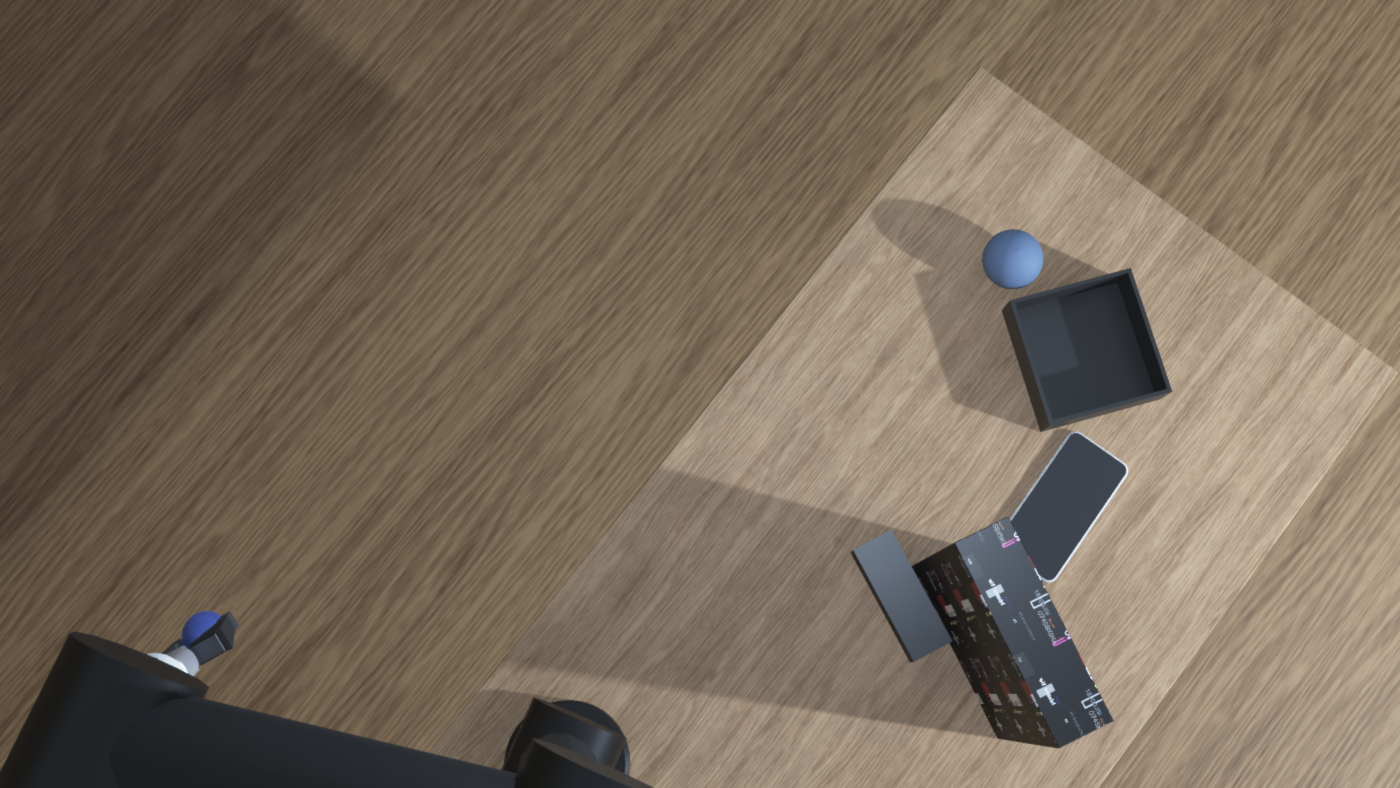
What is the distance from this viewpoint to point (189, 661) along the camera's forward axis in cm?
120.6

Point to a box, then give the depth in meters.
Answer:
(1011, 639), 1.416 meters

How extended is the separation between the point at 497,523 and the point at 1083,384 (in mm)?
1208

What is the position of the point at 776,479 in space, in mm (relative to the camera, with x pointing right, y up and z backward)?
(84, -94, -1727)

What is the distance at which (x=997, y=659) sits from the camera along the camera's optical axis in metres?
1.483

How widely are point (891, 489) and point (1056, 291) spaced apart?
284 mm

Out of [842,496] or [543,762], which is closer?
[543,762]

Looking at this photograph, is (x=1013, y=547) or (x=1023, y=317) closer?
(x=1013, y=547)

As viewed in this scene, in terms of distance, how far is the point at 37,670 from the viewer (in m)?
2.596

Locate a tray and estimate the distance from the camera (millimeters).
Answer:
(1086, 349), 1754 millimeters

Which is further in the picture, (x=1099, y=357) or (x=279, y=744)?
(x=1099, y=357)

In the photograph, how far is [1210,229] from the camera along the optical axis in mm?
2753

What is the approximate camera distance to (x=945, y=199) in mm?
1788

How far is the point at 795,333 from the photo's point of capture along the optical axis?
1.758 m

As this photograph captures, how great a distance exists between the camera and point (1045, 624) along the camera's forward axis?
4.655ft

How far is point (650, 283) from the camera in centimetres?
272.7

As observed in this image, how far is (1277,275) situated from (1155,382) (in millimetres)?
1143

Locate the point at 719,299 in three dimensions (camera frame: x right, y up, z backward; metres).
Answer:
(0.034, 0.165, -2.722)

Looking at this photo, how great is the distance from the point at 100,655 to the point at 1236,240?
222.7 cm
